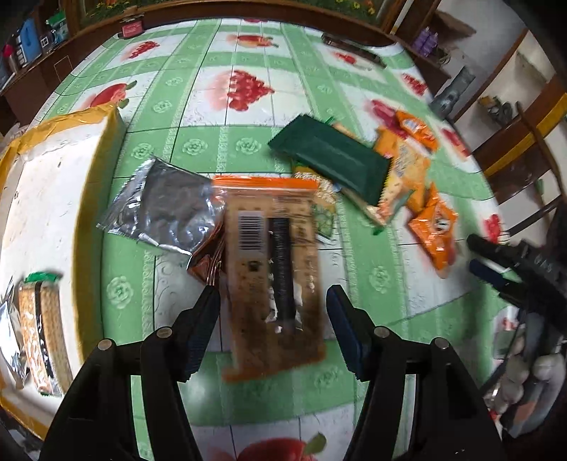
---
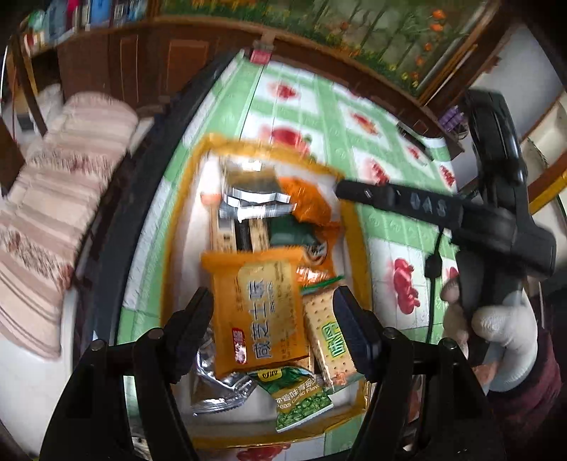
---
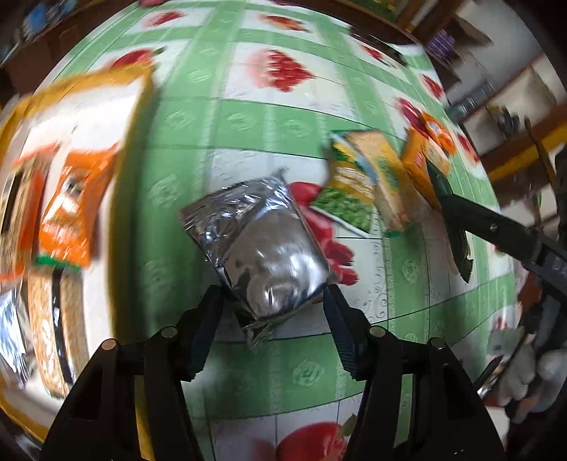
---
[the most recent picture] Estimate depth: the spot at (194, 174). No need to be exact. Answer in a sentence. From where the picture was taken, the spot at (194, 174) is about 14 centimetres away.
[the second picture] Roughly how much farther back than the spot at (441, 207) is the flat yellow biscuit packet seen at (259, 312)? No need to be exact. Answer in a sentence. The distance from the camera to the flat yellow biscuit packet seen at (259, 312) minus the distance to the spot at (441, 207) comes out to 7 centimetres.
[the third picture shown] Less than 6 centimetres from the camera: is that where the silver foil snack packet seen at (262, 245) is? No
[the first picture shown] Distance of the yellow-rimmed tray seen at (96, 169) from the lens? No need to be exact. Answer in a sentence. The estimated depth of the yellow-rimmed tray seen at (96, 169) from the camera is 12 centimetres.
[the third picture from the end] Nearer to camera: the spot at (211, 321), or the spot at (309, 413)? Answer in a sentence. Of the spot at (211, 321) and the spot at (309, 413), the lower depth value goes to the spot at (211, 321).
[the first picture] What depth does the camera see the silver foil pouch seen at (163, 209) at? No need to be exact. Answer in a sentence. The silver foil pouch seen at (163, 209) lies at roughly 13 centimetres from the camera.
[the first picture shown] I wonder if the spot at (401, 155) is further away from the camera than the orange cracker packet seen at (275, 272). Yes
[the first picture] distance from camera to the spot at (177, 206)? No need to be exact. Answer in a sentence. The distance from the camera to the spot at (177, 206) comes out to 13 centimetres.
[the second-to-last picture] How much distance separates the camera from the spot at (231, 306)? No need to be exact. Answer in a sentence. Along the camera's viewing axis, the spot at (231, 306) is 15 centimetres out.
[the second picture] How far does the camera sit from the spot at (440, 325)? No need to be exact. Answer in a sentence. The camera is separated from the spot at (440, 325) by 27 centimetres.
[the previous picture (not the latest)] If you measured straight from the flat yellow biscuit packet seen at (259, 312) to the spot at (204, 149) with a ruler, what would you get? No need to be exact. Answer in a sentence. The direct distance between the flat yellow biscuit packet seen at (259, 312) and the spot at (204, 149) works out to 17 centimetres.
